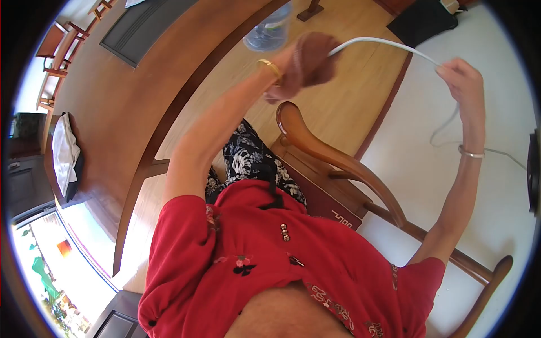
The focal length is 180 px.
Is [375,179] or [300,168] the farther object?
[300,168]

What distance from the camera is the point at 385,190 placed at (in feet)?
1.194

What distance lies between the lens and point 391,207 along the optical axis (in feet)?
1.232

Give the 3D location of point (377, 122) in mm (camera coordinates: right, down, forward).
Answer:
(679, -331, 986)

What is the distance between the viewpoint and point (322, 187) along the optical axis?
23.75 inches

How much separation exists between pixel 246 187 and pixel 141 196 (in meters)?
0.296

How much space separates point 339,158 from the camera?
1.105 ft

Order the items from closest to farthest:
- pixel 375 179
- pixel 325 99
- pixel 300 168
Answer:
pixel 375 179, pixel 300 168, pixel 325 99

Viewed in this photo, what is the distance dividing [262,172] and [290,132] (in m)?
0.181

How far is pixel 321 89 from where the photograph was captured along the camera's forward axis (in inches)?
37.40

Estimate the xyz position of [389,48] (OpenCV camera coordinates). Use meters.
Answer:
(0.960, -1.051, 0.955)

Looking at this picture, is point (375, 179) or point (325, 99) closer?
point (375, 179)

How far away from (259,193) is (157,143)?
274 mm

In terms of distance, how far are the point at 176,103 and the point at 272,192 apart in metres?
0.300

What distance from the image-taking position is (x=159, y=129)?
0.316 m

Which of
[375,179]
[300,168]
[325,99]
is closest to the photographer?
[375,179]

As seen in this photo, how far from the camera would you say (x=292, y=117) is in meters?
0.320

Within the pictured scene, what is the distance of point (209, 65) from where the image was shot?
32.8 centimetres

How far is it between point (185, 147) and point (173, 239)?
0.393 feet

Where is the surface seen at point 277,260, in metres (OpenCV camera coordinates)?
(0.002, 0.100, 0.180)

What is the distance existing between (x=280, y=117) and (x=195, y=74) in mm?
213

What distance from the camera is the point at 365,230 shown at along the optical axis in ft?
1.980
